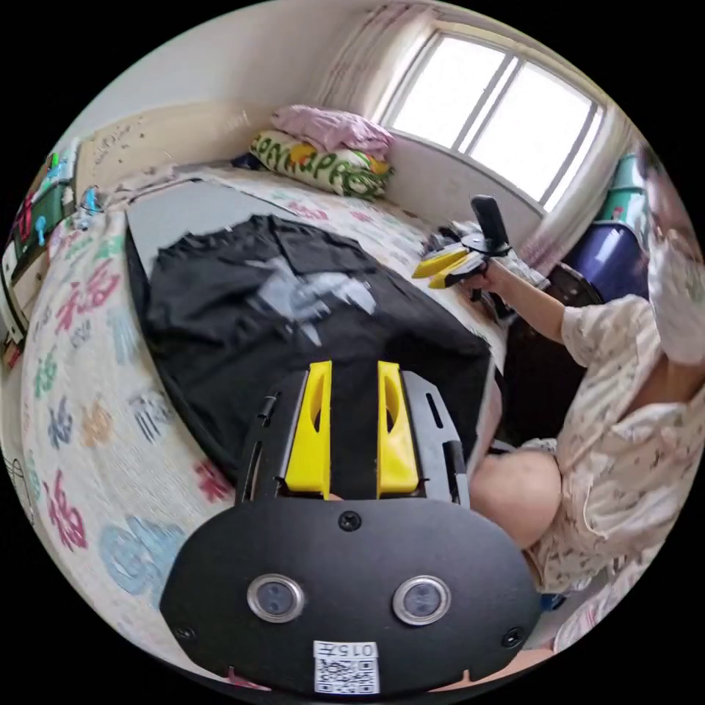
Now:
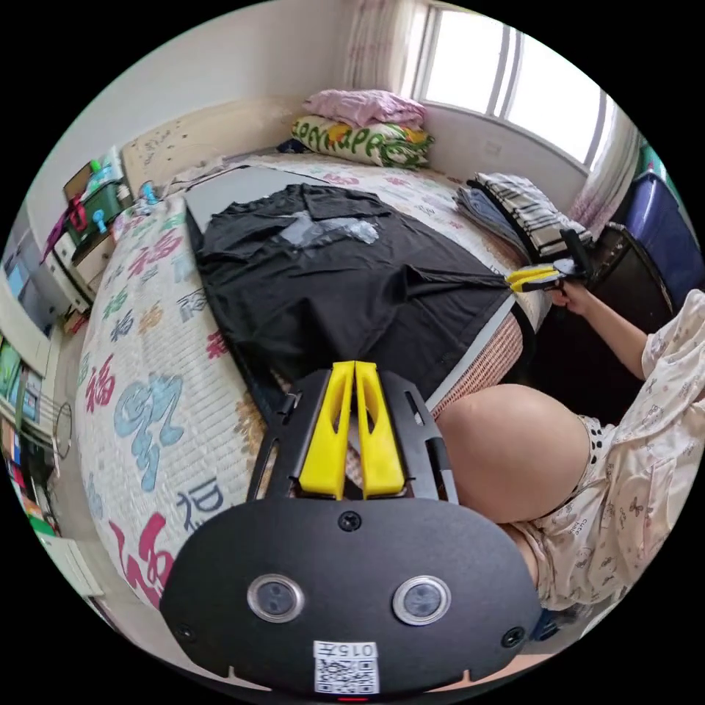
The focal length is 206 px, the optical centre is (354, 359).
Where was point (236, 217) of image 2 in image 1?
[192, 257]
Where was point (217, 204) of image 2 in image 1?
[163, 230]
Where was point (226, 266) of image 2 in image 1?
[193, 350]
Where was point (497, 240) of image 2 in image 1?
[466, 291]
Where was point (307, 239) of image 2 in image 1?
[297, 307]
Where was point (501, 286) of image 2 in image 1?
[484, 352]
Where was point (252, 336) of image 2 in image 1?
hidden
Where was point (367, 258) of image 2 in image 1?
[374, 338]
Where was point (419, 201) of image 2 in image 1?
[391, 246]
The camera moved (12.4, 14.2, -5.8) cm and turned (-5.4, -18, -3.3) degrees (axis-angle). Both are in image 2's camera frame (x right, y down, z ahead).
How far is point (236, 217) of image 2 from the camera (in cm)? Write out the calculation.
Match in image 1: (192, 257)
Lens distortion: too large to triangulate
Depth by eye ~ 46.8 cm
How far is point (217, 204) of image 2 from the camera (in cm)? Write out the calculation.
Match in image 1: (163, 230)
Lens distortion: too large to triangulate
Depth by eye ~ 55.1 cm
